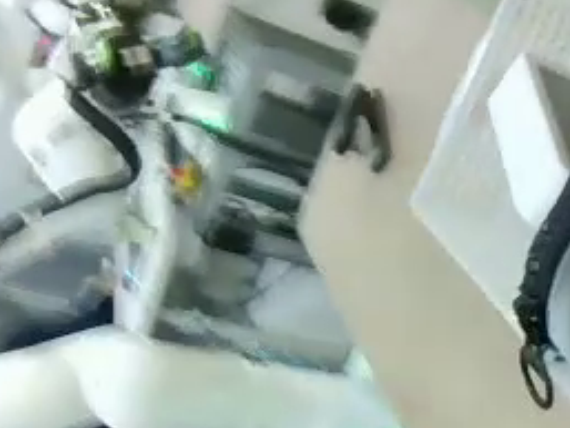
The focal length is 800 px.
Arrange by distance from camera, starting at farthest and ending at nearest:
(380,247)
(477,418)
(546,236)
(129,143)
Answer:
(129,143)
(380,247)
(477,418)
(546,236)

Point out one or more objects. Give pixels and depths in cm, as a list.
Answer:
- basket [473, 178]: 62.8 cm

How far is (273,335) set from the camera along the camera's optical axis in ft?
7.43

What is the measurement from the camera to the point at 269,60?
2206 millimetres

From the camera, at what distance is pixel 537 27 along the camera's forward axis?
0.59 metres

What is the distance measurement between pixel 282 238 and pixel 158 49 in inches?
56.77

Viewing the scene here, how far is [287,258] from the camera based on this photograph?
2.36m

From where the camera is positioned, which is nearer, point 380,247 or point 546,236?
point 546,236

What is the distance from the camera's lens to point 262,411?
923mm

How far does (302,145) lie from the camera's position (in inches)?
84.23

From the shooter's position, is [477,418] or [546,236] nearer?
[546,236]

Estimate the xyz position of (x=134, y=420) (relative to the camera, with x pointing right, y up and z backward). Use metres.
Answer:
(-0.166, -0.219, -0.841)

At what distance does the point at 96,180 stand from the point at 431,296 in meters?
0.48

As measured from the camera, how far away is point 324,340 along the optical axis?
2289mm

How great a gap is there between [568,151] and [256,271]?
6.321 feet

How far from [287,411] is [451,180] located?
1.389 ft

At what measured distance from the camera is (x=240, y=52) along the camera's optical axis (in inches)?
88.25

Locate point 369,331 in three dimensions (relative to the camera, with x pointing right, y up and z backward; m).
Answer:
(0.085, -0.119, -0.807)
